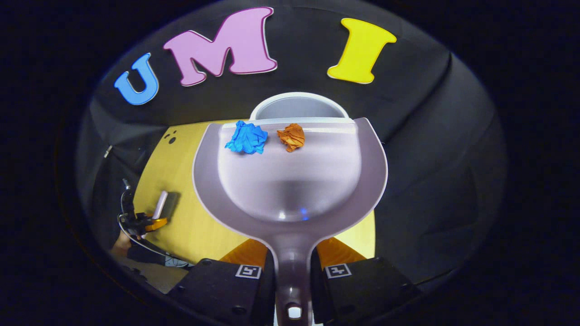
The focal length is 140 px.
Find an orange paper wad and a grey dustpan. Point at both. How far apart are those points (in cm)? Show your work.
Orange paper wad: pixel (291, 136), depth ≈ 16.5 cm
Grey dustpan: pixel (290, 190), depth ≈ 16.0 cm
Gap in the image plane ≈ 6.9 cm
Depth gap = 16.5 - 16.0 = 0.5 cm
Distance = √(gap in the image plane² + depth gap²) = √(6.9² + 0.5²) = 6.9 cm
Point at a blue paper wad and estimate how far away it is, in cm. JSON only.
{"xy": [247, 138], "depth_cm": 17.0}
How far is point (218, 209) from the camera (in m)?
0.119
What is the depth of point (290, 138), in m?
0.166
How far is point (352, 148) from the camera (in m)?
0.168
